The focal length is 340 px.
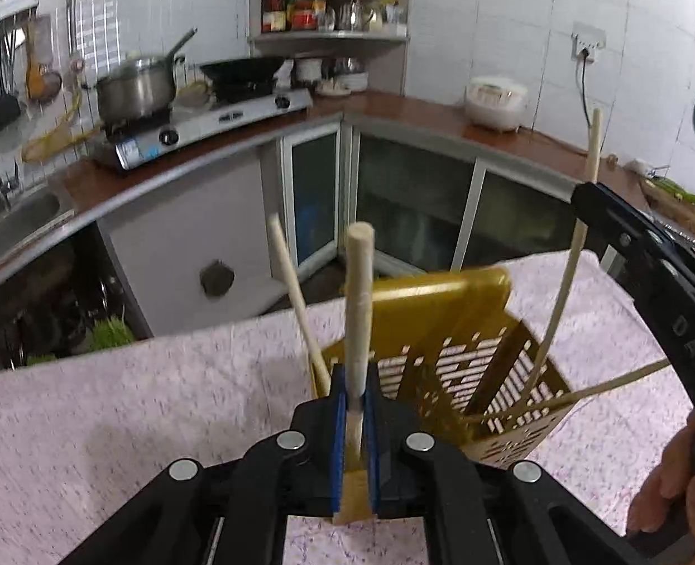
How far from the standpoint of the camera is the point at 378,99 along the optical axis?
1.401m

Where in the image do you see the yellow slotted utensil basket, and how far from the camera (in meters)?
[471, 376], 0.251 meters

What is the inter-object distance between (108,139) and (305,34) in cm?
95.5

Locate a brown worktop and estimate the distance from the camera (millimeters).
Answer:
[410,113], 1201 millimeters

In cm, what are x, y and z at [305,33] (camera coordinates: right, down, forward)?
(-18.6, -106.9, 119.1)

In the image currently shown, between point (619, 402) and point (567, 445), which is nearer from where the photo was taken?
point (567, 445)

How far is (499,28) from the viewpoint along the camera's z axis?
3.543 feet

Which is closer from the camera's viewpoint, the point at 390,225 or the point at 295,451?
the point at 295,451

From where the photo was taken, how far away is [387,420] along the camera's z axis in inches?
3.41

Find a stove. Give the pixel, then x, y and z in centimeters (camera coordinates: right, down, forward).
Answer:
(209, 124), at (-38.0, -43.5, 82.6)

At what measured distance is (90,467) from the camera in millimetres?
217

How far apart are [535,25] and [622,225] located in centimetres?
152.2

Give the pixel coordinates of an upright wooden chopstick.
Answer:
(358, 314)

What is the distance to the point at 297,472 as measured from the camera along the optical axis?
2.74 inches

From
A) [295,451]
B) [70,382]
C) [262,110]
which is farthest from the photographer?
[262,110]

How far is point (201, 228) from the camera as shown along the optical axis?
965mm

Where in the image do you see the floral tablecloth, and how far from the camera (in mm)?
(75, 437), 236 mm

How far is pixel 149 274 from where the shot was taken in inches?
33.40

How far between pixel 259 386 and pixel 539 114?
1529mm

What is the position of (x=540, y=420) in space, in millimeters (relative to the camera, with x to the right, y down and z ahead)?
(110, 78, 163)

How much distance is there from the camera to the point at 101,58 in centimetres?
77.6

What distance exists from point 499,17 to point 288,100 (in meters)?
1.004
